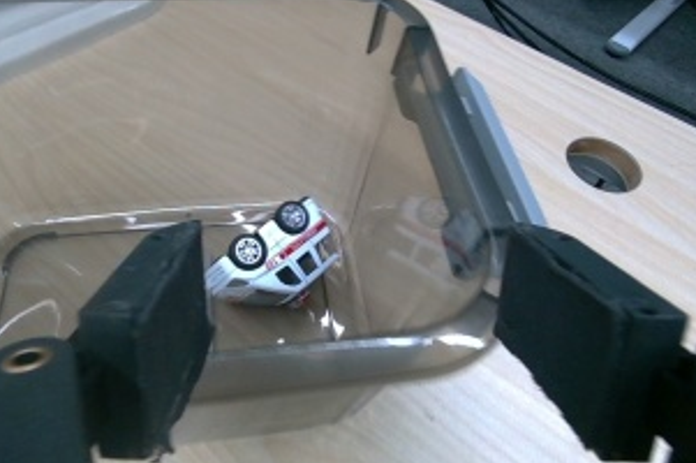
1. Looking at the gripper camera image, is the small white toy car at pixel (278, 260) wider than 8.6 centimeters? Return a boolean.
False
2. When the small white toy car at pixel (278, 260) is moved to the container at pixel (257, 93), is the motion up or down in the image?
up
